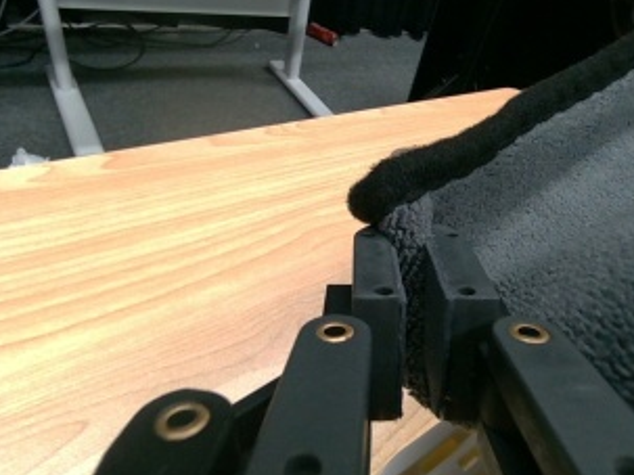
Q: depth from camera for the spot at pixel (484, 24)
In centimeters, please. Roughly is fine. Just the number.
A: 123
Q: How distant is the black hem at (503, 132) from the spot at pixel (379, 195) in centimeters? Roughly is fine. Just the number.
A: 4
